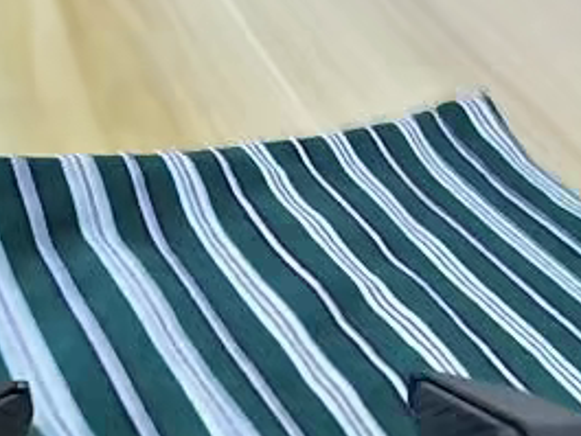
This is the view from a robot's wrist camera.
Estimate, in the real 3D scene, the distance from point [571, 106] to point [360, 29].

About 0.101 meters

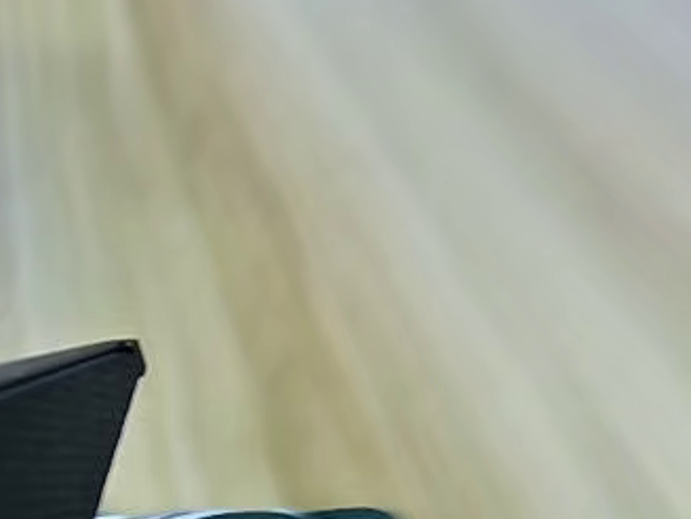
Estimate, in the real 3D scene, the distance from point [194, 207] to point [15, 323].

About 0.063 meters

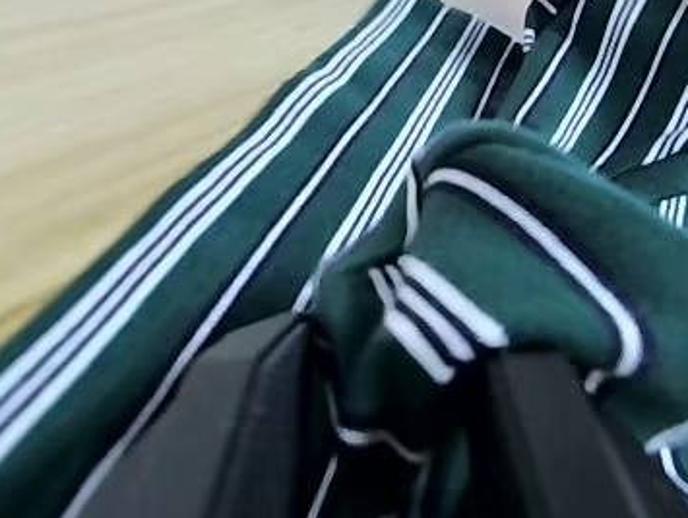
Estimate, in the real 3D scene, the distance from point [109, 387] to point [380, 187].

About 0.099 meters

